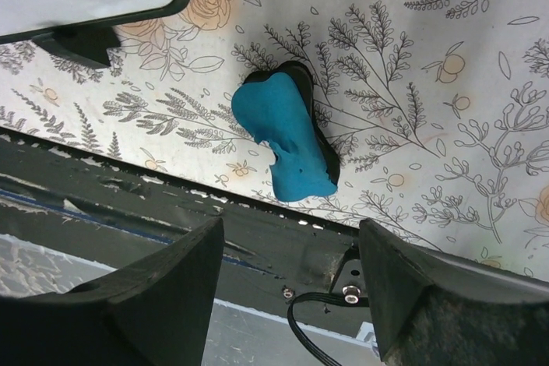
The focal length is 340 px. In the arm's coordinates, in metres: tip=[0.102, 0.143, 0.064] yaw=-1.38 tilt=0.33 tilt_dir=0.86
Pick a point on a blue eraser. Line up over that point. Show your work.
Blue eraser: at (290, 141)
Going straight down, the gripper lands at: (305, 173)
Error right in the picture ≈ -0.009 m
Error up in the picture ≈ 0.019 m
Picture right, in the arm's axes = (cos(yaw), sin(yaw)) = (cos(-1.38), sin(-1.38)) = (0.190, -0.982)
Picture up, in the arm's axes = (-sin(yaw), cos(yaw)) = (0.982, 0.190)
Move = error right * picture right + error up * picture up = -0.009 * (0.190, -0.982) + 0.019 * (0.982, 0.190) = (0.017, 0.012) m
New position = tip + move = (0.102, 0.143) + (0.017, 0.012) = (0.119, 0.155) m
Length of the move = sqrt(0.017^2 + 0.012^2) = 0.021 m
Lined up already (within 0.02 m)? 0.021 >= 0.02, so no
